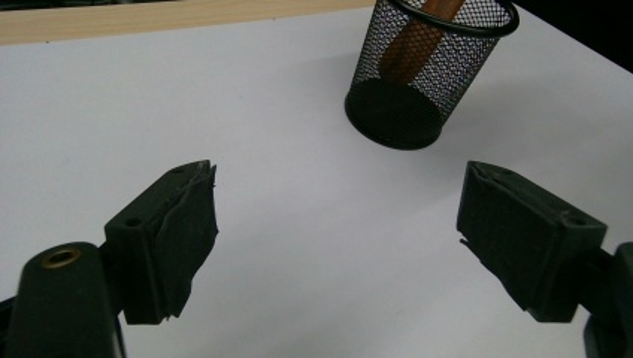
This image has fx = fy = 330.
What's the camera's distance to the handle at (414, 45), in centimetres? Format: JSON
Answer:
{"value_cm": 19.2}
What's the camera's distance to the cup at (426, 82), in centimetres? Format: JSON
Answer:
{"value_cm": 20.7}
What's the camera's distance to the point at (629, 161), in centimetres? Format: JSON
Answer:
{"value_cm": 29.1}
